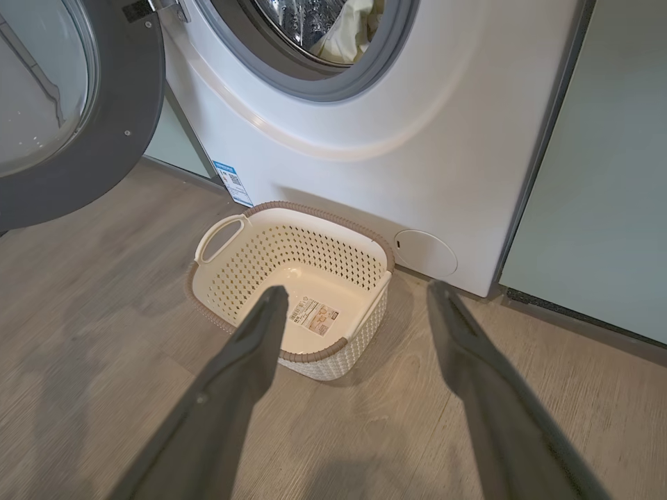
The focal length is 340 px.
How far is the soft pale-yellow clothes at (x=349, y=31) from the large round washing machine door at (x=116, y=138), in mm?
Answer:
367 mm.
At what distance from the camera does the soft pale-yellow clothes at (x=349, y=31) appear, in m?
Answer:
0.484 m.
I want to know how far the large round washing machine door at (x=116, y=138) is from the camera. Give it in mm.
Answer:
495 mm.
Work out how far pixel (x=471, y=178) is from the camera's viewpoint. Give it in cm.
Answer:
37.7 cm.
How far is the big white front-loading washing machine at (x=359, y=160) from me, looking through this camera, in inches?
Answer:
18.2 in.
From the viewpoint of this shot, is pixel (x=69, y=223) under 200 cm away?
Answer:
Yes.
